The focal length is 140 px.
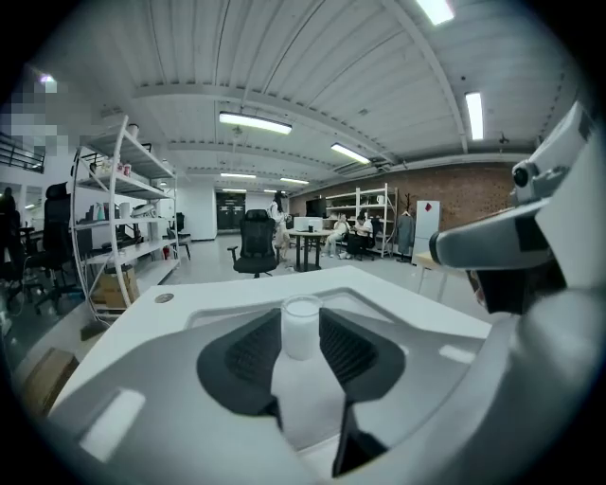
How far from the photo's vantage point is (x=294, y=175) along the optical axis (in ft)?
14.447

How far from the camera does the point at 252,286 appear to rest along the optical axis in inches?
12.08

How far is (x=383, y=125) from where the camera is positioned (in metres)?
1.603

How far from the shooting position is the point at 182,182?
345.5cm

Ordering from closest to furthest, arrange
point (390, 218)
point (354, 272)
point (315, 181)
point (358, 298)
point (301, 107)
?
point (358, 298), point (354, 272), point (301, 107), point (390, 218), point (315, 181)

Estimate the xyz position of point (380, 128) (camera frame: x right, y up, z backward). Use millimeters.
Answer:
(1172, 1715, -1691)

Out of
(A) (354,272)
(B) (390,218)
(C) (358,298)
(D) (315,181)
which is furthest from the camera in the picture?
(D) (315,181)

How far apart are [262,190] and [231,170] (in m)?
1.278

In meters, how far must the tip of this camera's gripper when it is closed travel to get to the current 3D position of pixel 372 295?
0.231

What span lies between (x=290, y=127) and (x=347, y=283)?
1964 mm

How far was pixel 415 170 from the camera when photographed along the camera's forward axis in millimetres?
2338

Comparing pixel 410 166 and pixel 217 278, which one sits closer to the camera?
pixel 217 278

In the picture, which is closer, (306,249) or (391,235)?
(306,249)

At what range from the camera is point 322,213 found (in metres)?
3.525

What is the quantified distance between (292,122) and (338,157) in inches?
62.82

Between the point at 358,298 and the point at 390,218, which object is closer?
the point at 358,298

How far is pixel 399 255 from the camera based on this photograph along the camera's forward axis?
9.121ft

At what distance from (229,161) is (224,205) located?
1.698 metres

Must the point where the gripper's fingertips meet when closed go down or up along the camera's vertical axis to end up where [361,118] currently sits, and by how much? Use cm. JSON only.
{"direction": "up", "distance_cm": 175.5}

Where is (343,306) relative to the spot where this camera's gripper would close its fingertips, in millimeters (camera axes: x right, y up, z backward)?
(60, -59, -116)

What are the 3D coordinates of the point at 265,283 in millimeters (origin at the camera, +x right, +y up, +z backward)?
(-90, -103, -326)

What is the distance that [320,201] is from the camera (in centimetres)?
354.3

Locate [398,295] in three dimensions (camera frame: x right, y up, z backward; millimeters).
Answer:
(210, -121, -272)

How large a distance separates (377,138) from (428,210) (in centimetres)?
150.1

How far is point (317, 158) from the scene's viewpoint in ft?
10.238

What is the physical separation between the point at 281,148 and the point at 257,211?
1.957 meters

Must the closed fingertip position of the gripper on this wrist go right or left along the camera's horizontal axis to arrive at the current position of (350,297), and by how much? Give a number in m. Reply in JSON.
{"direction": "right", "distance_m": 0.081}
